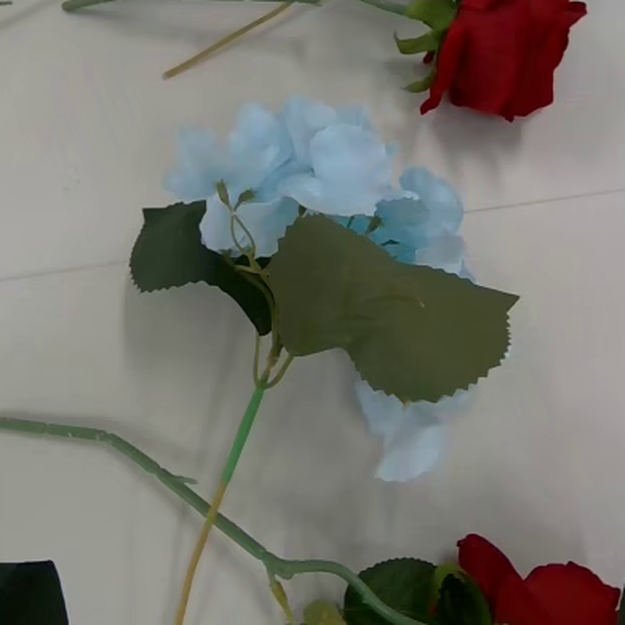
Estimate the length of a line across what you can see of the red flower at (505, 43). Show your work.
Actual size ≈ 5.4 cm
Edge pixels: (452, 24), (557, 63)
Size in the image = √((557 − 452)² + (63 − 24)²) = 112 px
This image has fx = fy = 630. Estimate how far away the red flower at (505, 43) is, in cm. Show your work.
Distance = focal length × actual size / size in the image = 630 × 5.4 / 112 = 30.4 cm
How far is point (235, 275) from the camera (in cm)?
26.3
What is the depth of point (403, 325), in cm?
22.9
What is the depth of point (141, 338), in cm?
31.5
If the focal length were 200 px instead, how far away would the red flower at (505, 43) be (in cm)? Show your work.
Distance = focal length × actual size / size in the image = 200 × 5.4 / 112 = 9.6 cm
